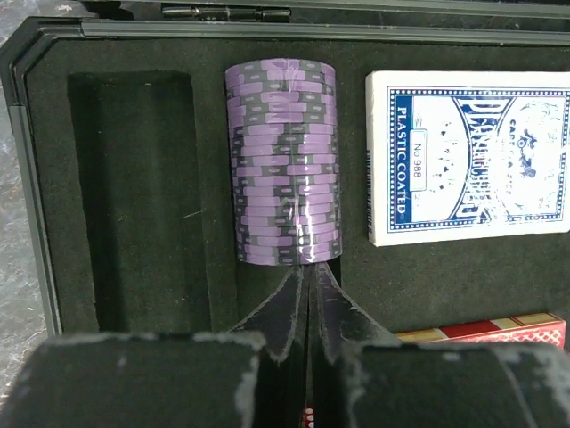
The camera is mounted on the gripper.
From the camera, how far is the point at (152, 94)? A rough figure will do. About 6 inches.
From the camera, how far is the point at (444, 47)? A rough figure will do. About 6 inches.
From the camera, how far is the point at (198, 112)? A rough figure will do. About 5 inches.
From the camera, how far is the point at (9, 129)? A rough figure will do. About 7 inches.
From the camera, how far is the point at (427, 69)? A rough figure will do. About 6 inches.
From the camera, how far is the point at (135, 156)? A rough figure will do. About 6 inches.
